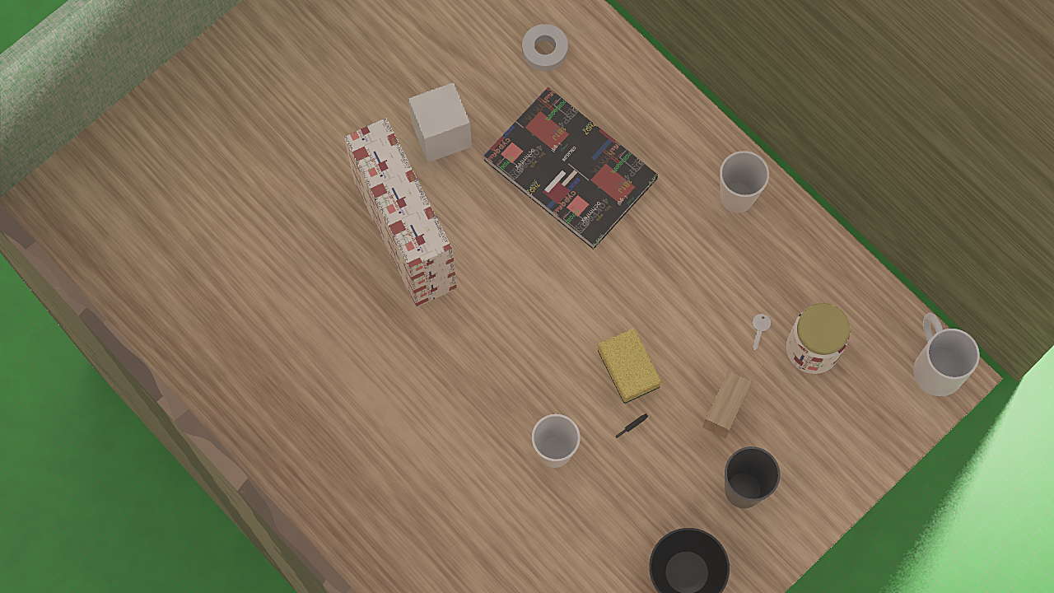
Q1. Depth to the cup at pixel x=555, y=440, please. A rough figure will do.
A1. Approx. 2.6 metres.

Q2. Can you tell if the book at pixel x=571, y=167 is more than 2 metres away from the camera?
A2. Yes.

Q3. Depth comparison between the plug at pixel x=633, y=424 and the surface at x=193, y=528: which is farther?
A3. The surface at x=193, y=528.

